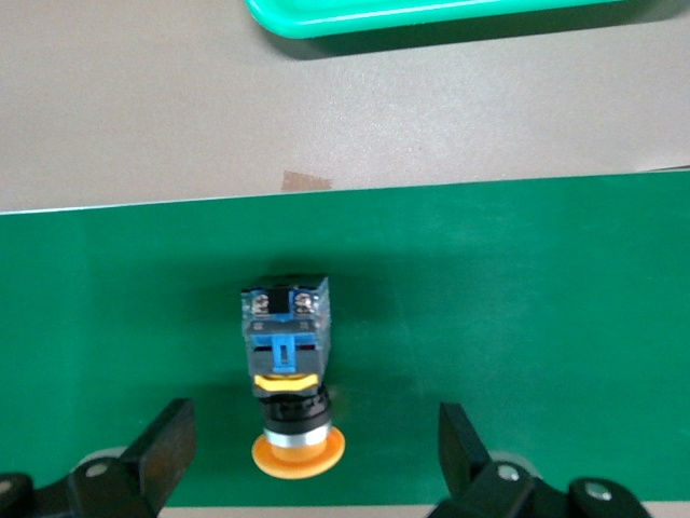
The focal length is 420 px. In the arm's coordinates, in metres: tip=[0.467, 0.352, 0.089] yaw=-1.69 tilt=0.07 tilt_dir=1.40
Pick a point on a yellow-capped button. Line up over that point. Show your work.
Yellow-capped button: at (289, 367)
Going straight down, the gripper lands at: (320, 412)
Offset right in the picture ≈ -0.011 m
Offset up in the picture ≈ 0.022 m
Picture right, in the arm's axes = (cos(yaw), sin(yaw)) = (cos(-1.69), sin(-1.69)) = (-0.119, -0.993)
Picture up, in the arm's axes = (-sin(yaw), cos(yaw)) = (0.993, -0.119)
Move = offset right × picture right + offset up × picture up = -0.011 × (-0.119, -0.993) + 0.022 × (0.993, -0.119) = (0.023, 0.008) m
Goal = tip + move = (0.467, 0.352) + (0.023, 0.008) = (0.490, 0.360) m
Distance to move = √(0.023² + 0.008²) = 0.024 m
Lined up before moving (within 0.02 m)? 0.024 ≥ 0.02, so no
